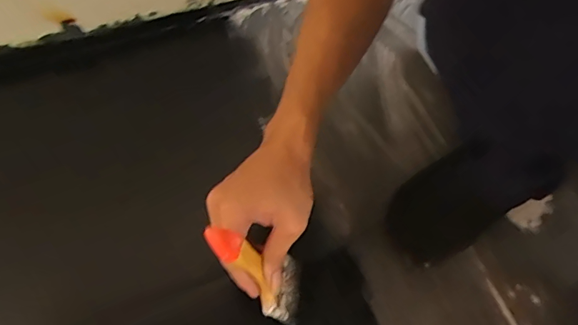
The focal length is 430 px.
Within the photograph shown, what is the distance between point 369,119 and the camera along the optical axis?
0.591 m

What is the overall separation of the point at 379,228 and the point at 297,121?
19.2cm

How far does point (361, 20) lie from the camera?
0.424m

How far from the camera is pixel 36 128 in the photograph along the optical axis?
2.188ft

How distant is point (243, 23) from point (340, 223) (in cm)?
34.3

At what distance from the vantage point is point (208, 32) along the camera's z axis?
0.662m

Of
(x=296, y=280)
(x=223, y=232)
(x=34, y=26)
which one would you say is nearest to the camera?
(x=223, y=232)

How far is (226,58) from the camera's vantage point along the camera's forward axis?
713mm

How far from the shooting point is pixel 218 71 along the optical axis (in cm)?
72.6

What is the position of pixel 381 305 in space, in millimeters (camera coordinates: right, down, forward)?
(102, 157, 477)

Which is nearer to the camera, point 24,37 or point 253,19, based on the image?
point 24,37

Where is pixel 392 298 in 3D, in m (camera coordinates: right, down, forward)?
(0.115, 0.150, 0.479)

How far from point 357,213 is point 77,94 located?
1.515 feet

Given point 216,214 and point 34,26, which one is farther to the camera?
point 34,26

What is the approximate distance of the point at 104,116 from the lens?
2.311 feet

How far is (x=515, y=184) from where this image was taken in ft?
1.601

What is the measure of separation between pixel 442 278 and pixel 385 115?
224mm

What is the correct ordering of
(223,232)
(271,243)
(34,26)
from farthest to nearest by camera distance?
(34,26) → (271,243) → (223,232)

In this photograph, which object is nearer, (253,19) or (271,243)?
(271,243)

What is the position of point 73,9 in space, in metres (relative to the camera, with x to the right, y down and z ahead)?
(-0.271, -0.193, 0.539)

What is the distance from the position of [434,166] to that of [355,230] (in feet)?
0.408

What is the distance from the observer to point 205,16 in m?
0.645

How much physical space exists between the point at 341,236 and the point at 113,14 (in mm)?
418
